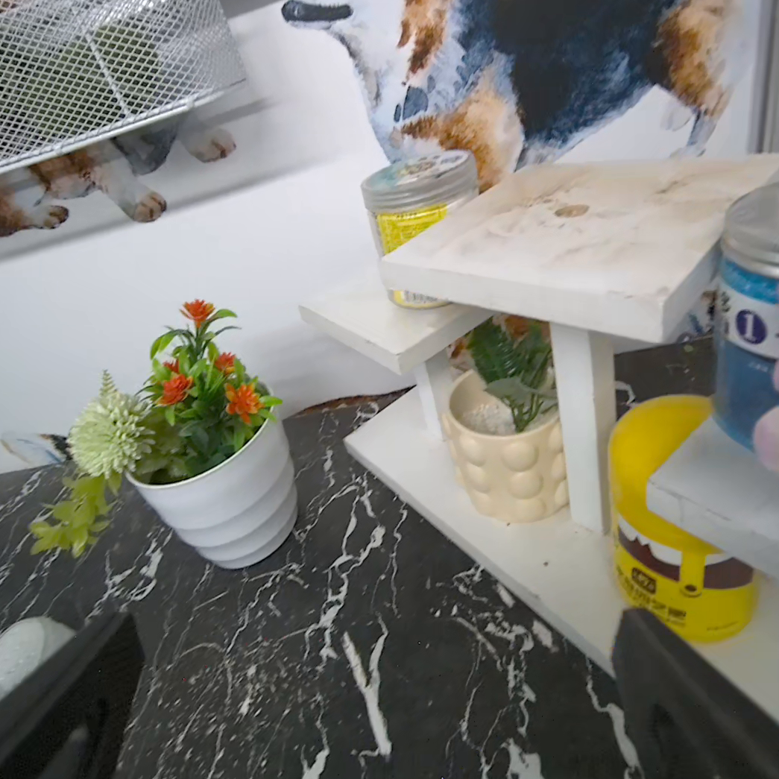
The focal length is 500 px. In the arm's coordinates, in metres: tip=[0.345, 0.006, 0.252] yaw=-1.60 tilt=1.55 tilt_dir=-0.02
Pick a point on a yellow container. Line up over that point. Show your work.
Yellow container: pixel (677, 574)
Where the gripper would land: below the image
Offset right in the image ≈ 0.114 m
Offset up in the image ≈ 0.116 m
Image right, in the arm's axes = (cos(yaw), sin(yaw)) = (cos(-1.60), sin(-1.60)) = (-0.029, -1.000)
Image up, in the arm's axes = (-sin(yaw), cos(yaw)) = (1.000, -0.029)
Move = offset right · image right + offset up · image up = 0.114 · (-0.029, -1.000) + 0.116 · (1.000, -0.029) = (0.113, -0.117) m
Target = tip + move = (0.345, 0.006) + (0.113, -0.117) = (0.458, -0.111) m
Distance to move = √(0.113² + (-0.117)²) = 0.163 m
Lined up before moving (within 0.02 m)? 0.163 ≥ 0.02, so no
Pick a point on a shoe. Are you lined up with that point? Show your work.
Shoe: pixel (31, 639)
Where the gripper would land: below the image
Offset right in the image ≈ -0.323 m
Offset up in the image ≈ 0.174 m
Image right, in the arm's axes = (cos(yaw), sin(yaw)) = (cos(-1.60), sin(-1.60)) = (-0.029, -1.000)
Image up, in the arm's axes = (-sin(yaw), cos(yaw)) = (1.000, -0.029)
Move = offset right · image right + offset up · image up = -0.323 · (-0.029, -1.000) + 0.174 · (1.000, -0.029) = (0.183, 0.318) m
Target = tip + move = (0.345, 0.006) + (0.183, 0.318) = (0.528, 0.324) m
Distance to move = √(0.183² + 0.318²) = 0.367 m
Lined up (within 0.02 m)? 0.367 ≥ 0.02, so no
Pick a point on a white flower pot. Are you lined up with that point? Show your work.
White flower pot: pixel (508, 468)
Where the gripper would land: below the image
Offset right in the image ≈ 0.049 m
Offset up in the image ≈ 0.214 m
Image right, in the arm's axes = (cos(yaw), sin(yaw)) = (cos(-1.60), sin(-1.60)) = (-0.029, -1.000)
Image up, in the arm's axes = (-sin(yaw), cos(yaw)) = (1.000, -0.029)
Move = offset right · image right + offset up · image up = 0.049 · (-0.029, -1.000) + 0.214 · (1.000, -0.029) = (0.213, -0.055) m
Target = tip + move = (0.345, 0.006) + (0.213, -0.055) = (0.558, -0.049) m
Distance to move = √(0.213² + (-0.055)²) = 0.220 m
Lined up (within 0.02 m)? 0.220 ≥ 0.02, so no
